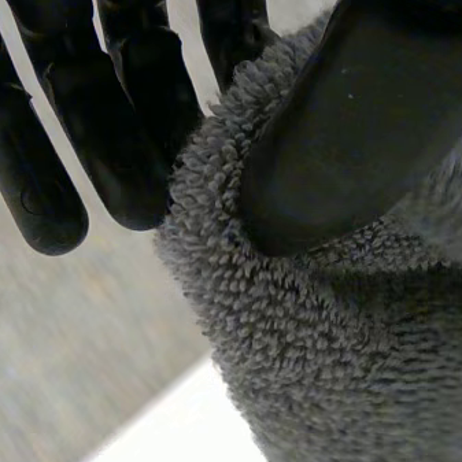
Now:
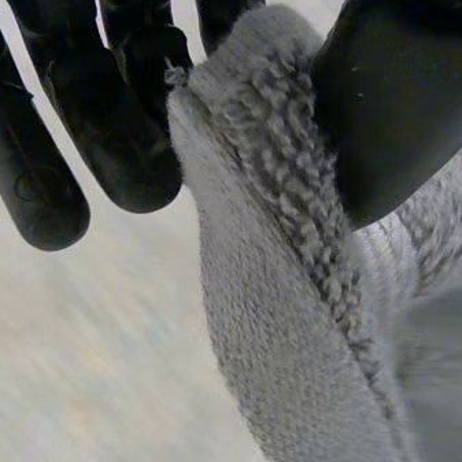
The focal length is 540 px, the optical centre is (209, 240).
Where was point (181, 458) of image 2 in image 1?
[181, 301]
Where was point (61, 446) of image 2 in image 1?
[80, 306]
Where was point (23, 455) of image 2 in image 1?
[52, 318]
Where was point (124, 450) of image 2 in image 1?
[133, 301]
